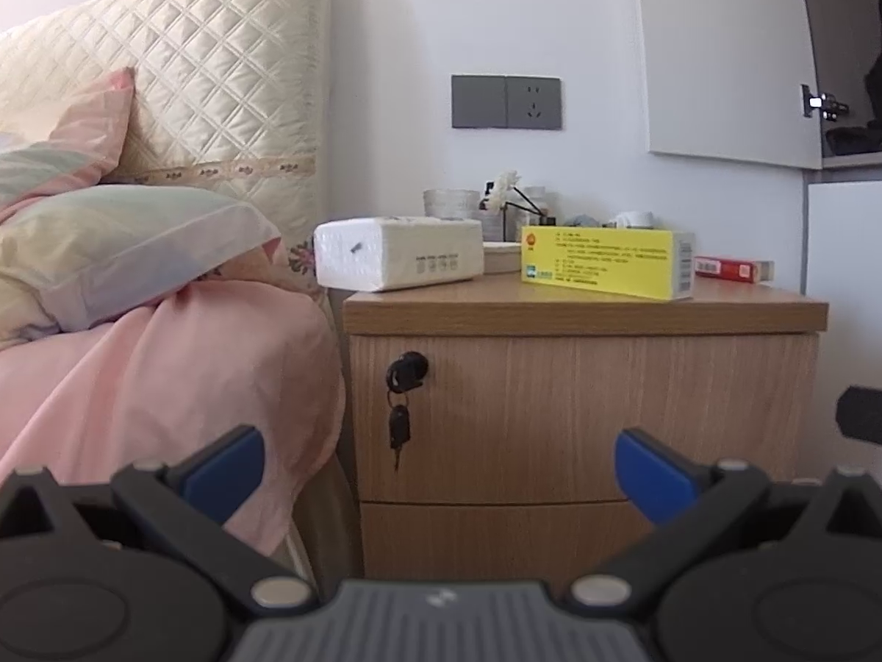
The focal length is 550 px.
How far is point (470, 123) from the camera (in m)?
0.795
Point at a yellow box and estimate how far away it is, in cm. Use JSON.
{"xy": [605, 263], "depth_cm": 42.1}
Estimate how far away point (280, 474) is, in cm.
40.9
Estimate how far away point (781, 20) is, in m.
0.728
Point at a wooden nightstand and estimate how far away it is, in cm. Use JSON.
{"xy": [583, 404], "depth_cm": 40.0}
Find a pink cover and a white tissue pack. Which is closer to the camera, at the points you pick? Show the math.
Pink cover: pixel (83, 404), depth ≈ 22.3 cm
White tissue pack: pixel (399, 254), depth ≈ 43.2 cm
Depths: 22.3 < 43.2
Answer: pink cover
